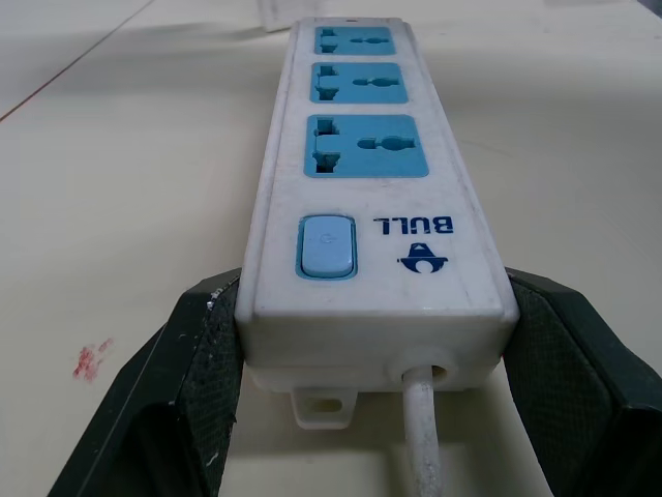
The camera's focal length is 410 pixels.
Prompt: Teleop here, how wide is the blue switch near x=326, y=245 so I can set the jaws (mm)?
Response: about 12 millimeters

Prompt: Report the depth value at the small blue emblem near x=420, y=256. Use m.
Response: about 0.086 meters

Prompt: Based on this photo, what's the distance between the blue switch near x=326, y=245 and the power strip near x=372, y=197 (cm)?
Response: about 2.1 centimeters

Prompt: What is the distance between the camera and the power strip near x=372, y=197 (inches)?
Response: about 3.9 inches

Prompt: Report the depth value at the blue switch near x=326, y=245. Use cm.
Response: about 8.7 centimeters

